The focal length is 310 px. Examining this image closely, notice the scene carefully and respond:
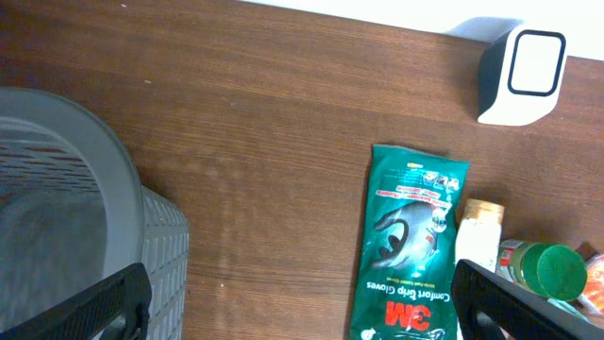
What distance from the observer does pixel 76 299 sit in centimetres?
6.9

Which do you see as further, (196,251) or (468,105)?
(468,105)

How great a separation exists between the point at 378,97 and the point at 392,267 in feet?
0.826

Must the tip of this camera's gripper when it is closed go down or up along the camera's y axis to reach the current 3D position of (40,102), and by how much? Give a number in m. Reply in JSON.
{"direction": "up", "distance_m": 0.069}

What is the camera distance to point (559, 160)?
19.04 inches

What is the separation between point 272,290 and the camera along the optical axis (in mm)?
418

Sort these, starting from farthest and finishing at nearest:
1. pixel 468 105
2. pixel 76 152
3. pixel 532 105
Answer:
pixel 468 105
pixel 532 105
pixel 76 152

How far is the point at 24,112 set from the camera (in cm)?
15.4

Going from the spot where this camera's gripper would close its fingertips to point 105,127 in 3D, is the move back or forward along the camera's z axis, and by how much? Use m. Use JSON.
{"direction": "forward", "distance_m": 0.061}

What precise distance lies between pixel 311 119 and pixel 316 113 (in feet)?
0.038

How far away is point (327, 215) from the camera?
0.440 m

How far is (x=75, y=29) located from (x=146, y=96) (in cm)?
15.1

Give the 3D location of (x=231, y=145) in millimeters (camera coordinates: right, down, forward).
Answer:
(-103, -36, 444)

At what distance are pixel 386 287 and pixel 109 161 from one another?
37.1 centimetres

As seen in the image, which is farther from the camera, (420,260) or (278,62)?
(278,62)

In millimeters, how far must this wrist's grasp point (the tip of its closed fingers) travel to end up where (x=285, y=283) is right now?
348

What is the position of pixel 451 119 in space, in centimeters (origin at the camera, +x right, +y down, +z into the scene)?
(23.4, -8.1, 47.9)

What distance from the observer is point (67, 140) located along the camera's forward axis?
6.03 inches

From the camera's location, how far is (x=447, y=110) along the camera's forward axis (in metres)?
0.481

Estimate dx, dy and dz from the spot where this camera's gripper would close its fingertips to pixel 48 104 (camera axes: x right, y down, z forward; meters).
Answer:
(-0.129, -0.068, 0.060)

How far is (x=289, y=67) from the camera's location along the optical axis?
470 mm

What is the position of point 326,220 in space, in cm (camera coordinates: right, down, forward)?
(3.3, 7.1, 43.9)

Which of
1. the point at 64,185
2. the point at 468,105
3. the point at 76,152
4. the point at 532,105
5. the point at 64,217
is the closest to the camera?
the point at 76,152

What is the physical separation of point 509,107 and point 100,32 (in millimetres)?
609

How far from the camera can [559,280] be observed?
36.5 centimetres

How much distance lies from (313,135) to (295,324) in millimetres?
265

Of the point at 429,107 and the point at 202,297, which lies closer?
the point at 202,297
